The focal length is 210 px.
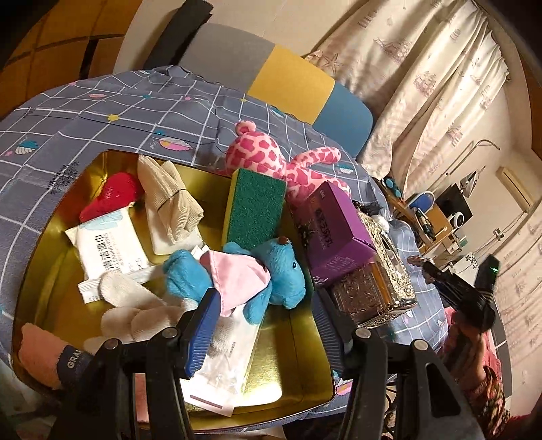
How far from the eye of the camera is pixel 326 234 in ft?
0.75

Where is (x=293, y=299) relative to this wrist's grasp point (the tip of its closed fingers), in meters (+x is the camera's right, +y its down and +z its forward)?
(0.028, 0.029, 0.073)

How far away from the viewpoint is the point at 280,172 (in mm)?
312

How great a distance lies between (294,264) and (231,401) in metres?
0.15

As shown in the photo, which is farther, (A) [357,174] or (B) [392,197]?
(B) [392,197]

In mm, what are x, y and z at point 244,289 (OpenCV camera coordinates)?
(-19, 47, 182)

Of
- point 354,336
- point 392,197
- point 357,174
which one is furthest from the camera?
point 392,197

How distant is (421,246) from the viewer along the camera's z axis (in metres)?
1.90

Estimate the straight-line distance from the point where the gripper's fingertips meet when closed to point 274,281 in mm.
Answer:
70

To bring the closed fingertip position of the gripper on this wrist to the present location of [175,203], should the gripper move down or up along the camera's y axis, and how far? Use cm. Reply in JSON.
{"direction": "up", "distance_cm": 6.7}

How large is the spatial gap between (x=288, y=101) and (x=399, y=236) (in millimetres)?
786

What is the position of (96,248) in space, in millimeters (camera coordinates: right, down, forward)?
(-153, 11, 142)

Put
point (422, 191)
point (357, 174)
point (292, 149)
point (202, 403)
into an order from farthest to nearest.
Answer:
point (422, 191) > point (357, 174) > point (292, 149) > point (202, 403)

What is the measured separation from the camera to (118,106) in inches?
13.17

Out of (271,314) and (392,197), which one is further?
(392,197)

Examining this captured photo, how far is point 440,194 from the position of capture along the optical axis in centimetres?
183.3

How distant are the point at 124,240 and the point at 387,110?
1362 mm

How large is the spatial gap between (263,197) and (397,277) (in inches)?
8.17

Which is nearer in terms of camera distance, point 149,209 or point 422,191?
point 149,209

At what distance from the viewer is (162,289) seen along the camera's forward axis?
0.17 metres

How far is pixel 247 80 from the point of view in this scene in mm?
762

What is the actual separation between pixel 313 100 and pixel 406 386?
112.7 cm

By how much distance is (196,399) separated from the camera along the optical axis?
130 millimetres

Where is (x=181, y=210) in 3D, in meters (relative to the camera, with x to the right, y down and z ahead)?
(-0.077, -0.024, 0.180)

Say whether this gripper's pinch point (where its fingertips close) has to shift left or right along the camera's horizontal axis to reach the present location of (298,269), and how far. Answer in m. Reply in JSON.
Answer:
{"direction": "right", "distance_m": 0.035}

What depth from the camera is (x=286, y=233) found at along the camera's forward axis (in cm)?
27.3

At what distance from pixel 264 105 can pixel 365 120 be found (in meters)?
0.67
